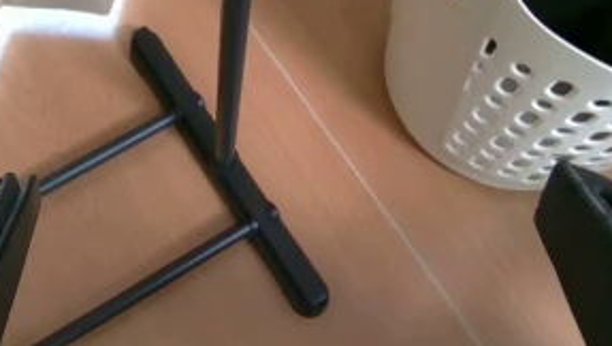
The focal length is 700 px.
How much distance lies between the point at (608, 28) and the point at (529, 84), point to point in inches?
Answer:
8.2
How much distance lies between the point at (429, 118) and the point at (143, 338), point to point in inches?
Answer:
16.0
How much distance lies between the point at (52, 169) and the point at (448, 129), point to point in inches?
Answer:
18.3
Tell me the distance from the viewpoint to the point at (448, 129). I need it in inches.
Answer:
30.6
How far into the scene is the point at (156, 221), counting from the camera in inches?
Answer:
31.9
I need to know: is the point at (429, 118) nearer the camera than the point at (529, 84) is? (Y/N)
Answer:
N.
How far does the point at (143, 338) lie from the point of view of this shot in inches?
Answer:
29.8
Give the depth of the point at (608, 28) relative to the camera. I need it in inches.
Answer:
30.4
